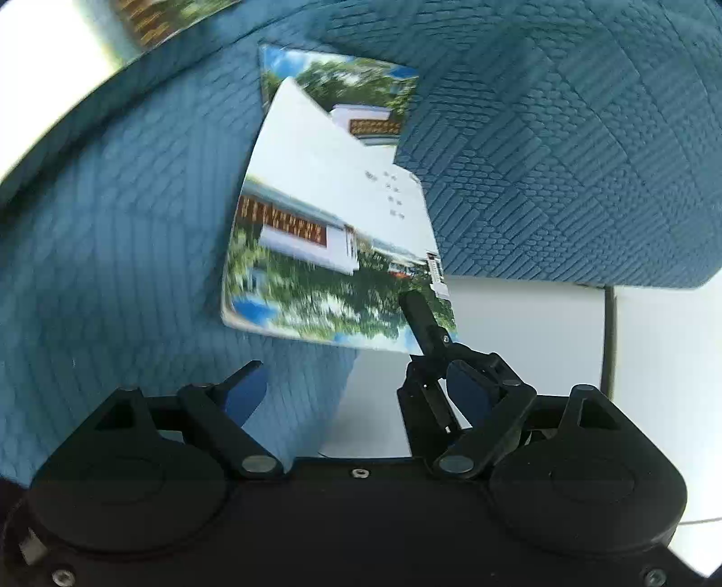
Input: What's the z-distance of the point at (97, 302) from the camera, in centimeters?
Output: The camera is 12.8 centimeters from the point at (97, 302).
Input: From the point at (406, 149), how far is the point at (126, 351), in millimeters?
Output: About 337 millimeters apart.
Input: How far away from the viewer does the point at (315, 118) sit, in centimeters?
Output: Depth: 25.9 centimeters.
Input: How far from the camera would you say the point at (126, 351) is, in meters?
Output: 0.145 meters, roughly.
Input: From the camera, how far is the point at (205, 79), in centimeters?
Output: That's 16.0 centimeters.
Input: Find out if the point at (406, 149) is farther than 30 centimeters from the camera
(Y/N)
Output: Y.
